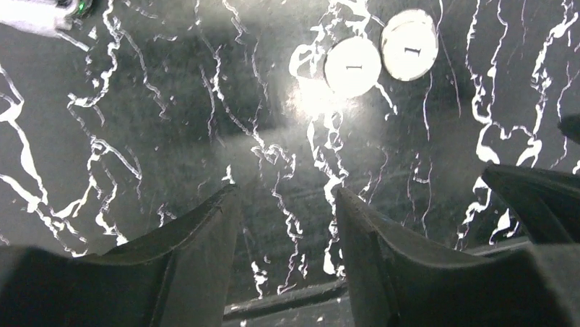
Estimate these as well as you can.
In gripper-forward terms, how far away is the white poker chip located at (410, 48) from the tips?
112 millimetres

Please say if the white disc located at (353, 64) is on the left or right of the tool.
right

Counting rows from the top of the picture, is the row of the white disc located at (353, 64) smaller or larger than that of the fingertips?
smaller

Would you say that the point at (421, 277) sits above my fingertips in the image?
no

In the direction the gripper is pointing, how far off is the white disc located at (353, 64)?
104 millimetres

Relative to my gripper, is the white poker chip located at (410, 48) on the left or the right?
right

